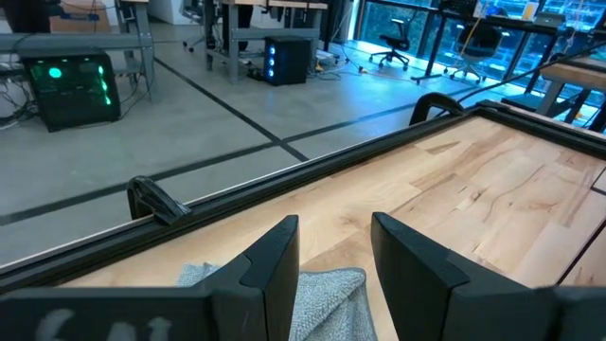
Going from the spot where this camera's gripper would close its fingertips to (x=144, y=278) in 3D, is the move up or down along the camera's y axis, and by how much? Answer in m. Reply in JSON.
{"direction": "down", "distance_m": 0.067}

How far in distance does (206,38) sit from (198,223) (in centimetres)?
373.2

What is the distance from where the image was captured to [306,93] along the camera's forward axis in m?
3.446

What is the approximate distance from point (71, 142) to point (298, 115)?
5.806 ft

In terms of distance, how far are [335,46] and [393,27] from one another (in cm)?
105.0

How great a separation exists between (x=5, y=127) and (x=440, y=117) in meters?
2.790

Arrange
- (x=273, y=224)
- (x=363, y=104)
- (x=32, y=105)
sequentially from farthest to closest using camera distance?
1. (x=363, y=104)
2. (x=32, y=105)
3. (x=273, y=224)

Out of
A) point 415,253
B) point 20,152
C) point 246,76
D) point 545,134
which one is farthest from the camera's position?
point 246,76

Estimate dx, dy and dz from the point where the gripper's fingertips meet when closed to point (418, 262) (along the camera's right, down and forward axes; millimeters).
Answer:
(16, 1, -40)

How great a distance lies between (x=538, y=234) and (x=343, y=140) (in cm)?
219.0

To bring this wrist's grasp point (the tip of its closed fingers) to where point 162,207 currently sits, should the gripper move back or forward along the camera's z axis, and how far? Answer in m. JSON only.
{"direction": "forward", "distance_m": 0.178}

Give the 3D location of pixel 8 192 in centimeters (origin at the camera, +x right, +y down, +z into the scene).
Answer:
(-153.0, 9.8, 156.2)

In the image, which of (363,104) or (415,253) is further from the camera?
(363,104)

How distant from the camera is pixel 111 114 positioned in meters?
2.340

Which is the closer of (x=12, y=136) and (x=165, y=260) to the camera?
(x=165, y=260)

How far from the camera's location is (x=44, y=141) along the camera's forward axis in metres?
2.008

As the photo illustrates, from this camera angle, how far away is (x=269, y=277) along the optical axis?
6.2 centimetres

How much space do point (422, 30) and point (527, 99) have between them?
2606mm

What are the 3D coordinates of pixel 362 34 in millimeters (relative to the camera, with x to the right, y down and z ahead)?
(972, -2416, 5305)

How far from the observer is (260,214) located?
333 mm

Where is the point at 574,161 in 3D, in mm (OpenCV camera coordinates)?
(495, -22, 560)

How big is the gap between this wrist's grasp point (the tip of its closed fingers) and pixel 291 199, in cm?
25.5

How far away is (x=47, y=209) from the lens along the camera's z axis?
1490mm

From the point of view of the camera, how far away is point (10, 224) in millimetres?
1384

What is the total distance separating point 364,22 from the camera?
5.207 meters

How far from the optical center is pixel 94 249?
252mm

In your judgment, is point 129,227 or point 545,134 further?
point 545,134
